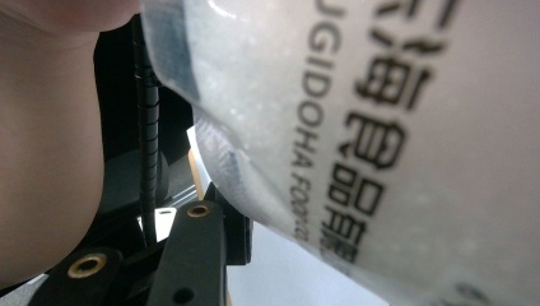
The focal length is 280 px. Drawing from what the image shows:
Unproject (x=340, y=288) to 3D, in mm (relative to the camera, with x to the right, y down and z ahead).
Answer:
(50, 96, 195)

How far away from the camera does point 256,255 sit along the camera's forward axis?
9.40 inches

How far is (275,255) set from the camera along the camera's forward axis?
9.10 inches

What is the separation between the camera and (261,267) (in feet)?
0.755

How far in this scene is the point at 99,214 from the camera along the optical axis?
0.256 metres

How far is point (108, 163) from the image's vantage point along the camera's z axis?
309 millimetres

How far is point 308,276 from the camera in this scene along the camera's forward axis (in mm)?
210

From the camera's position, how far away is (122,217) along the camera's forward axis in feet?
0.862

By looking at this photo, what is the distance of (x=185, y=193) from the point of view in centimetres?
132.4

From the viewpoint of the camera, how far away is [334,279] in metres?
0.200
